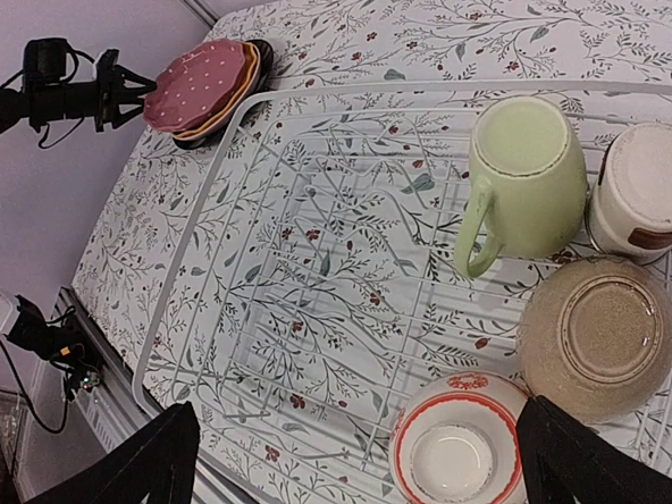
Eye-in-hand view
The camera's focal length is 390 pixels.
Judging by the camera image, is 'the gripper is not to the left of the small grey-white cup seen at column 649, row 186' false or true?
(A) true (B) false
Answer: (B)
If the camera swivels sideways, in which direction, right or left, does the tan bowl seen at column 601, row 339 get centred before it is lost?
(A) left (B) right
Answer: (B)
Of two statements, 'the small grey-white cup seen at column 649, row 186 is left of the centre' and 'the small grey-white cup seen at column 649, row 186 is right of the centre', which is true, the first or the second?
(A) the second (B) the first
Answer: (A)
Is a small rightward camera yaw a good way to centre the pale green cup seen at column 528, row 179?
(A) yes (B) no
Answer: (A)
